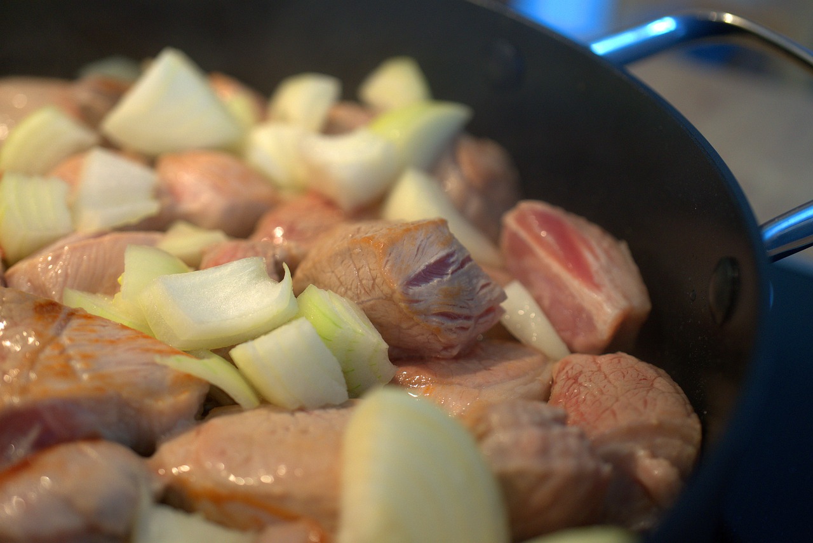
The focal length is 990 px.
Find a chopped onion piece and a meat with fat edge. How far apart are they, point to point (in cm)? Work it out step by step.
Chopped onion piece: at (218, 304), depth ~ 22.2 cm
Meat with fat edge: at (407, 284), depth ~ 23.0 cm
Gap across the image ~ 4.3 cm
Depth gap = 23.0 - 22.2 = 0.8 cm
Distance = sqrt(gap across the image**2 + depth gap**2) = sqrt(4.3**2 + 0.8**2) = 4.4 cm
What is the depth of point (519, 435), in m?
0.20
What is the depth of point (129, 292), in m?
0.23
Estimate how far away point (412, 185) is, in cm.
29.1
